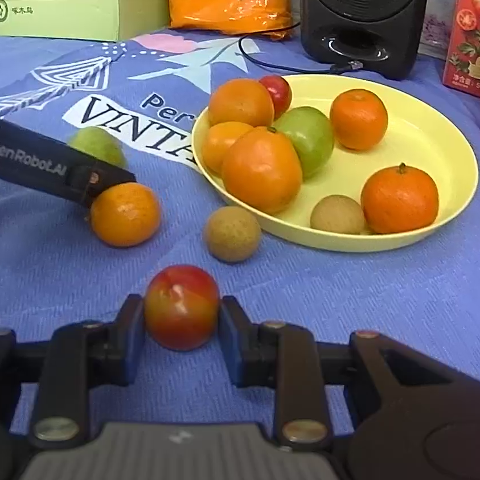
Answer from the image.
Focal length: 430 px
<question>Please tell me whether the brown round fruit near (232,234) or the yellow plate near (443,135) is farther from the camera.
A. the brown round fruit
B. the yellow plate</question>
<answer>B</answer>
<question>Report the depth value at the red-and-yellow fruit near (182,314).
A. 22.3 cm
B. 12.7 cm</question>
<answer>B</answer>
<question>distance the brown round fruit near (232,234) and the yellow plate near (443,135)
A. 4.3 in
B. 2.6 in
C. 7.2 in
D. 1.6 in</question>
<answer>C</answer>
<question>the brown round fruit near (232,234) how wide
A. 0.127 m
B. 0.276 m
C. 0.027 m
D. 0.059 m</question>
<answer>C</answer>
